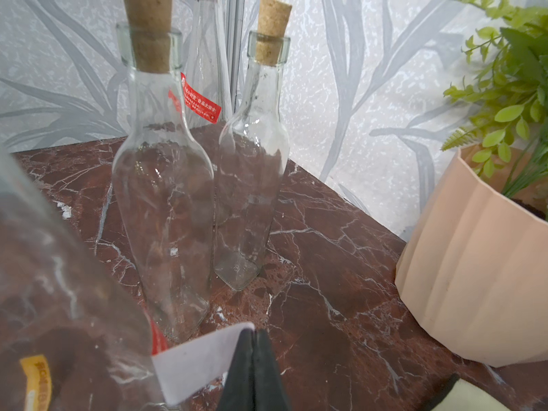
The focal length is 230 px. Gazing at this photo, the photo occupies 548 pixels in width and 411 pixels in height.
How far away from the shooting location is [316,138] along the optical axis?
0.56m

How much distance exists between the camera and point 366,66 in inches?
17.29

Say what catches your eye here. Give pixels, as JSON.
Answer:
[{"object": "label", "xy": [195, 358]}]

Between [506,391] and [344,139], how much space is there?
40.9 centimetres

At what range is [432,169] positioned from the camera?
0.41 m

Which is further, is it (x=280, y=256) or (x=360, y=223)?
(x=360, y=223)

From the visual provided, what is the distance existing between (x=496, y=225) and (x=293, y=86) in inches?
18.46

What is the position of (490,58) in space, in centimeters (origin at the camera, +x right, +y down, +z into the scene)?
(28.0, -17.9, 33.2)

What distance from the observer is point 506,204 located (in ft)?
0.69

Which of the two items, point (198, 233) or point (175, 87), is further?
point (198, 233)

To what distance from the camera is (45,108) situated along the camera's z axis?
455mm

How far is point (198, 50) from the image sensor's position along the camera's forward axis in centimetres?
24.3

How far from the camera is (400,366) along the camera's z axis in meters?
0.28

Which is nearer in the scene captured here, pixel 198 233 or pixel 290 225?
pixel 198 233

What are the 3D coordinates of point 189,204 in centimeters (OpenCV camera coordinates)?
(-5.8, -0.1, 15.4)

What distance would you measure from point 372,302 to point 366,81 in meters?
0.36

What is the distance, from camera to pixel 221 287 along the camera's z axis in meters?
0.30

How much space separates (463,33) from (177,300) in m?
0.48
